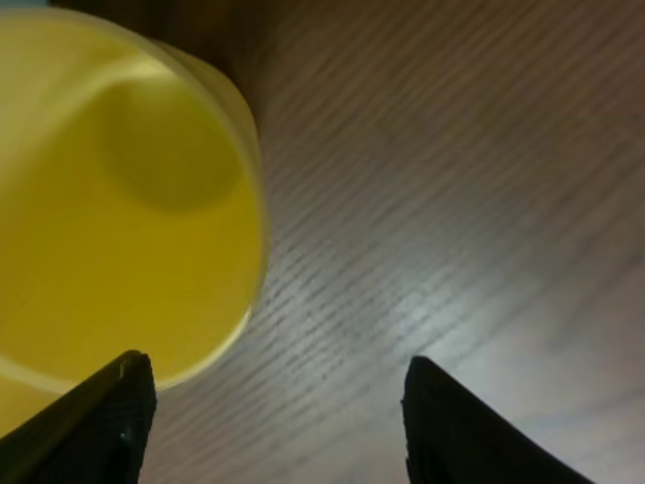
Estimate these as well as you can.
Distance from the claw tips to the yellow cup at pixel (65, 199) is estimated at 0.088 m.
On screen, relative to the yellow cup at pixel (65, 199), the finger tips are lower.
